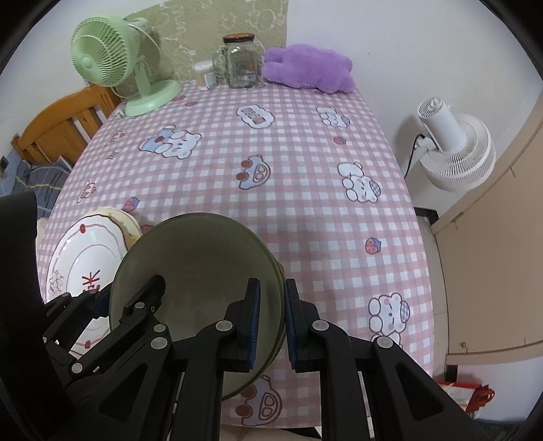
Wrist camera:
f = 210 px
Looking at this photo, what's the depth of the spot at pixel column 120, row 137? (Unit: cm) Just the number.
Answer:
36
Which one's further back, the spot at pixel column 168, row 251 or the spot at pixel column 251, row 400?
Answer:
spot at pixel column 251, row 400
What's the range from the camera to the spot at pixel column 439, row 148? (Unit: cm) Just the number.
Answer:
43
For this image, is the spot at pixel column 321, row 253 less than 10 centimetres away from the camera?
Answer:
no
checking depth order, the spot at pixel column 320, row 402 or the spot at pixel column 381, row 307 nearer the camera?
Answer:
spot at pixel column 320, row 402
